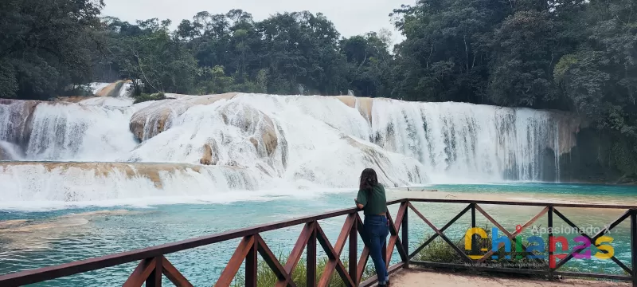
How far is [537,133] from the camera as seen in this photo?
31734mm

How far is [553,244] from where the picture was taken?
6.09 meters

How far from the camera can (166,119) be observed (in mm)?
24156

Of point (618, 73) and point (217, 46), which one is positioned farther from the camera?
point (217, 46)

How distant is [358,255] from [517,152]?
25663 mm

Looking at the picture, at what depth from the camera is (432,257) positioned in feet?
21.5

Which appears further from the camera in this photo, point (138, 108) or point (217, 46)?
point (217, 46)

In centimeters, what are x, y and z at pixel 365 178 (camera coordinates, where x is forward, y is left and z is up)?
(485, -44, -34)

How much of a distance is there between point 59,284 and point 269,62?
48181 millimetres

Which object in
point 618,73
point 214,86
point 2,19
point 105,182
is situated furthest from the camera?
point 214,86

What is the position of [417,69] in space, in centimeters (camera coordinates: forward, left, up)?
(4109, -797, 593)

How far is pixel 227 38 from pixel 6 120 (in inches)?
1430

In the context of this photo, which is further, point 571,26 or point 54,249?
point 571,26

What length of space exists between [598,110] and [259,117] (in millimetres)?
18975

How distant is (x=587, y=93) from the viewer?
28.3 meters

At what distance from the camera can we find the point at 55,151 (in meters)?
23.6

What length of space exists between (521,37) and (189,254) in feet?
100

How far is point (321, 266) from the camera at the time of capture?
19.0ft

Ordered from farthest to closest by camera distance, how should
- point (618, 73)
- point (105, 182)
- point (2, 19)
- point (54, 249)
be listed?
point (618, 73) → point (2, 19) → point (105, 182) → point (54, 249)

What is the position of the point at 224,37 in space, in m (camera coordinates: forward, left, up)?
(58.09, 10.64, 12.00)

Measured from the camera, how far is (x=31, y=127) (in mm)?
23656

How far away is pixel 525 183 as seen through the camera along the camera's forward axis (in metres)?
28.4

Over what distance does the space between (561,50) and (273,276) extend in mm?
31540
